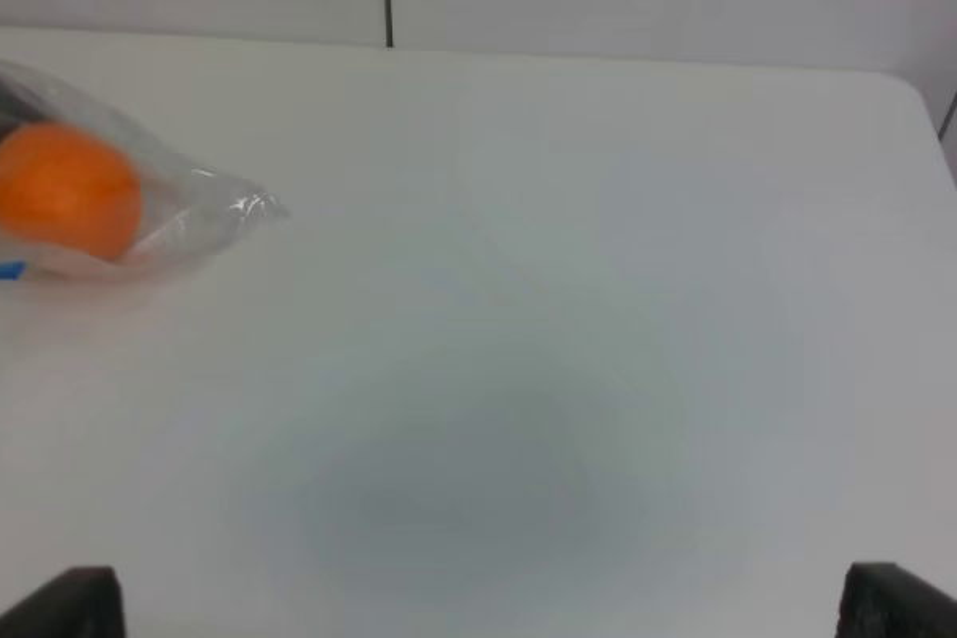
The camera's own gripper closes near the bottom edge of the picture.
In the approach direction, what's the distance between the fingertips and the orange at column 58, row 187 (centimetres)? About 36.7 cm.
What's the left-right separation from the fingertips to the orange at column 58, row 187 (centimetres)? Roughly 18.7 cm to the left for the orange at column 58, row 187.
